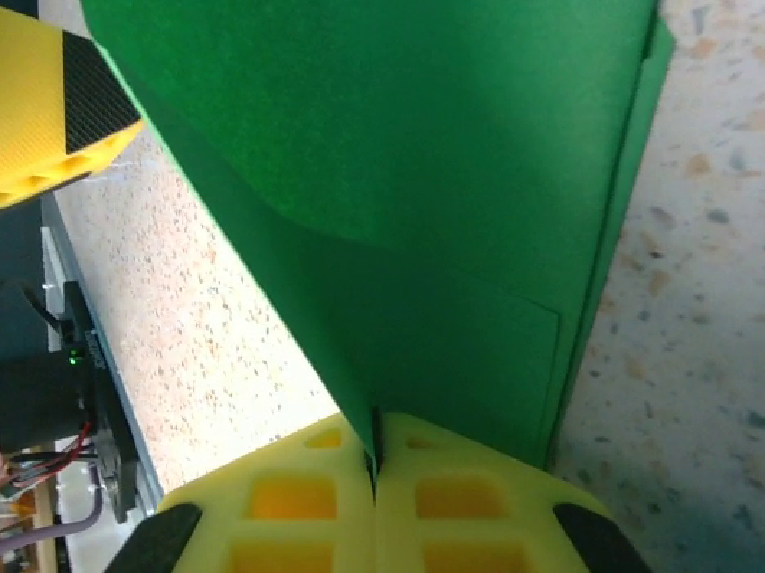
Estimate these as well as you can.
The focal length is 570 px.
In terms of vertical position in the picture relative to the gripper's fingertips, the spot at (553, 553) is further down.
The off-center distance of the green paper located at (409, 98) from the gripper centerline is 0.5 cm right.
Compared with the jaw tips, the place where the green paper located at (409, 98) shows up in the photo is higher.
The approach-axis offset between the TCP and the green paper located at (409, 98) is 1.5 cm.
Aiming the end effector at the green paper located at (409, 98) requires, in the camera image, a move up.
